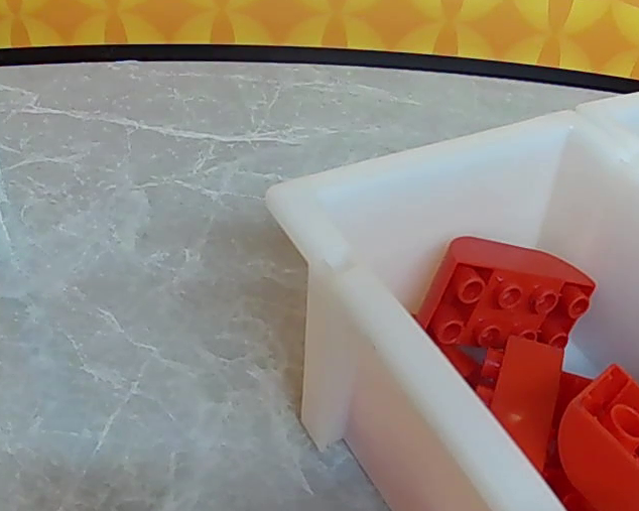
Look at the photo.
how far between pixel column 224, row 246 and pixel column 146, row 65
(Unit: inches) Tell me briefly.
The distance is about 7.2 inches.
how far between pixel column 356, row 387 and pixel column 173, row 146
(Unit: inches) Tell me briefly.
The distance is about 7.9 inches.
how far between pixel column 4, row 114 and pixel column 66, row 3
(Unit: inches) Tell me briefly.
The distance is about 4.3 inches.
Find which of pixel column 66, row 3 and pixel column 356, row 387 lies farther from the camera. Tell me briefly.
Pixel column 66, row 3 lies farther out.
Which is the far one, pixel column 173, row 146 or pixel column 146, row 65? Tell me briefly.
Probably pixel column 146, row 65.
